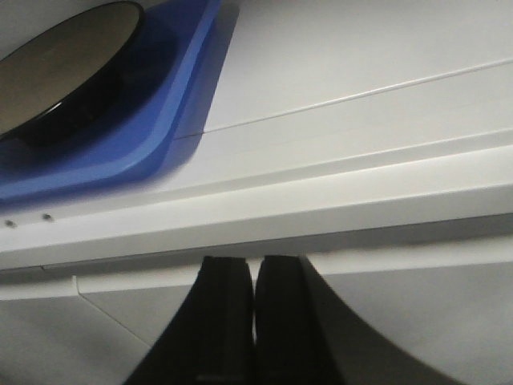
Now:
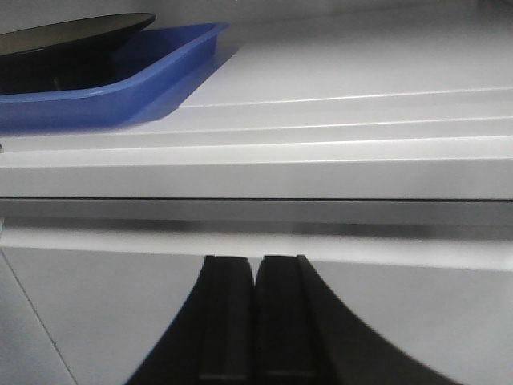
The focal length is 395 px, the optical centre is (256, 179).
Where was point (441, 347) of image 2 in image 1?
[505, 321]
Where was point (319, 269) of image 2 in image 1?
[379, 279]
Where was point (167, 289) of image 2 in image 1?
hidden
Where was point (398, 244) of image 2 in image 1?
[455, 251]
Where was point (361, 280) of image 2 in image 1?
[422, 283]
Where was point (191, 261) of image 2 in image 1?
hidden
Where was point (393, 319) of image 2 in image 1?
[457, 307]
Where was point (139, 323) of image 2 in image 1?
hidden
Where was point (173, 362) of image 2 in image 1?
on the gripper
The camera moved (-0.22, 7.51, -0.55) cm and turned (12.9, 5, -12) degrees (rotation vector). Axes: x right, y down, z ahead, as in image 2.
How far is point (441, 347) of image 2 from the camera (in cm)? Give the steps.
Match in image 1: (505, 321)
Lens distortion: small
Corrected for the turn = (505, 321) rotated by (-12.9, -5, 12) degrees = (441, 473)
Disparity in y = 473 - 347 = 126 px
Pixels from centre = 473 - 179 = 294 px
Depth = (focal length · move down - pixels from centre · move ahead) / disparity = (395 · 7.51 - 294 · (-0.55)) / 126 = (2966.45 - (-161.7)) / 126 = 3128.15 / 126 = 24.8 cm
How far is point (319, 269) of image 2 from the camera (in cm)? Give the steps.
Match in image 1: (379, 279)
Lens distortion: small
Corrected for the turn = (379, 279) rotated by (-12.9, -5, 12) degrees = (317, 400)
Disparity in y = 400 - 269 = 131 px
Pixels from centre = 400 - 179 = 221 px
Depth = (focal length · move down - pixels from centre · move ahead) / disparity = (395 · 7.51 - 221 · (-0.55)) / 131 = (2966.45 - (-121.55)) / 131 = 3088 / 131 = 23.6 cm
